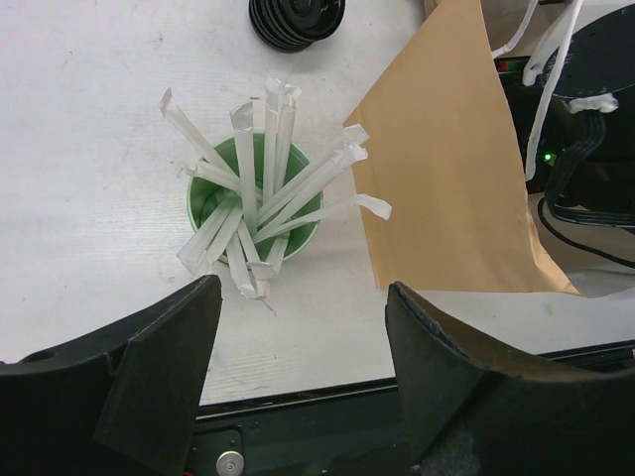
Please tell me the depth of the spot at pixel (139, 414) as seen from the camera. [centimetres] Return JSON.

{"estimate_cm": 8.3}

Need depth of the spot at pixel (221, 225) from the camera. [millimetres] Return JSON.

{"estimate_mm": 315}

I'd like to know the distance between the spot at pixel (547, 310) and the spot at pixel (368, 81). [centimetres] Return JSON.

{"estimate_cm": 39.1}

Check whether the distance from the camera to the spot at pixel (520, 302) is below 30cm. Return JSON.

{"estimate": false}

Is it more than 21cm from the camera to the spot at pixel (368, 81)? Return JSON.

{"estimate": true}

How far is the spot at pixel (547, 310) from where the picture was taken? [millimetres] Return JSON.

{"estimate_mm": 528}

